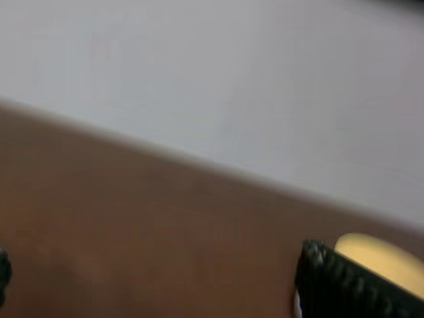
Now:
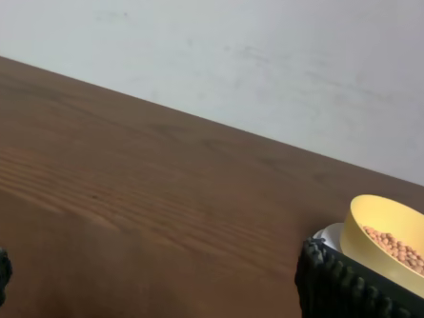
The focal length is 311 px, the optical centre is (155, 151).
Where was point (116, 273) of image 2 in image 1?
out of view
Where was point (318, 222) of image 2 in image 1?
hidden
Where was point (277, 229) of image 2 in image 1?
[266, 271]
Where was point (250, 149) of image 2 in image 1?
[237, 189]
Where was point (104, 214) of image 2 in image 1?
[96, 260]
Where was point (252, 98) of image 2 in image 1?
[237, 140]
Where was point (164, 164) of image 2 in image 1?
[154, 207]
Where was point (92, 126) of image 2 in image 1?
[85, 170]
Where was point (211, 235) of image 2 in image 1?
[201, 279]
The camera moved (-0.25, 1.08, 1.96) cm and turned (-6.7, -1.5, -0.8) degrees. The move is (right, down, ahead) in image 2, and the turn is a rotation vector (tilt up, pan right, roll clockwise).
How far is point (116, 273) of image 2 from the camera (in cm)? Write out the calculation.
Match in image 1: out of view, so can't triangulate
Depth by eye ≈ 27.4 cm
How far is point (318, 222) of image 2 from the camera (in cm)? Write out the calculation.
Match in image 1: hidden, so can't triangulate
Depth by eye ≈ 41.8 cm
